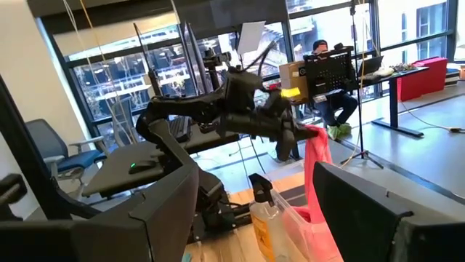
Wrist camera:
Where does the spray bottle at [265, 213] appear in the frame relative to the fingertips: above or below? below
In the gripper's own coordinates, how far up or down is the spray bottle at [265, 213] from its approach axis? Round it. 12 in down
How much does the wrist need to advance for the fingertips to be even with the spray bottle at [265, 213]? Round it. approx. 13 in
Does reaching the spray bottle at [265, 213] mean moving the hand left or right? right
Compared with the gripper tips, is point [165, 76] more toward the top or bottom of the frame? top
